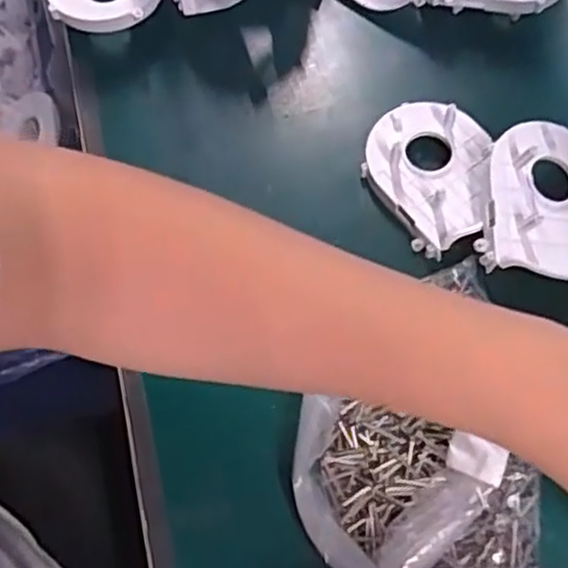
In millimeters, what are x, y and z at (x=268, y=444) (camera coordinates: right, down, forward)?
(-6, 71, 331)

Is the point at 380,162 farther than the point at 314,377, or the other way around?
the point at 380,162

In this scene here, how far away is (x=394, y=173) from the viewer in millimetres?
373

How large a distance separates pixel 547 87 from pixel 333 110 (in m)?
0.119

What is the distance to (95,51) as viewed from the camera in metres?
0.424

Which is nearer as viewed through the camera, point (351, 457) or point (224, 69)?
point (351, 457)

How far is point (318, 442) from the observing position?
1.072 ft

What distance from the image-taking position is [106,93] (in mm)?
435

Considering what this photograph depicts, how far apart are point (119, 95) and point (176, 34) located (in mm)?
49

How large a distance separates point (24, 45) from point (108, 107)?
12.29 inches

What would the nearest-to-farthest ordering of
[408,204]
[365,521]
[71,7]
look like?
[365,521]
[408,204]
[71,7]

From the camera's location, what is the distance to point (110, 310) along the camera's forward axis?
0.902ft

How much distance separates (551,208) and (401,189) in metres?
0.073

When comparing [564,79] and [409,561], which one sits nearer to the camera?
[409,561]

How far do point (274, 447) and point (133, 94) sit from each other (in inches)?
8.95

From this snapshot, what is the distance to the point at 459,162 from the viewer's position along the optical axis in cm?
37.4

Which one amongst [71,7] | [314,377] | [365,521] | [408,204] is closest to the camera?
[314,377]

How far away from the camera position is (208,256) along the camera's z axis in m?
0.269

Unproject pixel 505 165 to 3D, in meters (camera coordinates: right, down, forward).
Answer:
(0.106, -0.057, 0.351)

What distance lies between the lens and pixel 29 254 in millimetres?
260

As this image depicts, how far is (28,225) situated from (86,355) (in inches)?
2.21

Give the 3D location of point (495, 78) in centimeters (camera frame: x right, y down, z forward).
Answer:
(11.9, -11.6, 41.0)

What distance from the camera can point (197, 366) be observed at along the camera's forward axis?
287 millimetres
